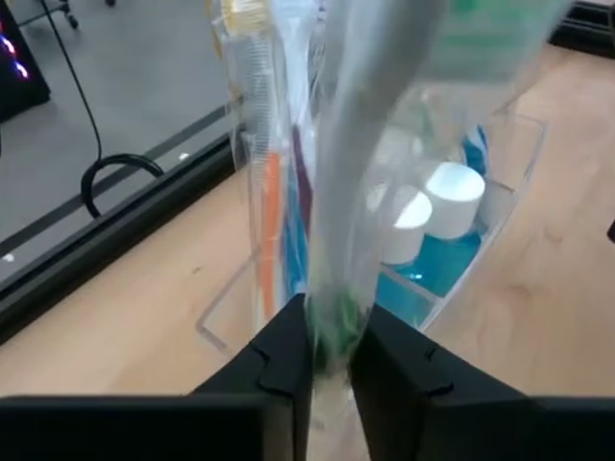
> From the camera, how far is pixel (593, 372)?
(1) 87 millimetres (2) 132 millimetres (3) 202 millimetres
3
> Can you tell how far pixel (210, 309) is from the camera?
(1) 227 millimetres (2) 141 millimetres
1
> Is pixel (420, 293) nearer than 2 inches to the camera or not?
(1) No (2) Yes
1
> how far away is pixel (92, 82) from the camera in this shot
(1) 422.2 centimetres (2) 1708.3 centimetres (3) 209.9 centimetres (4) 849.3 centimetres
3
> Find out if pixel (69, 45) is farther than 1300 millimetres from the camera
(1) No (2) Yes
2
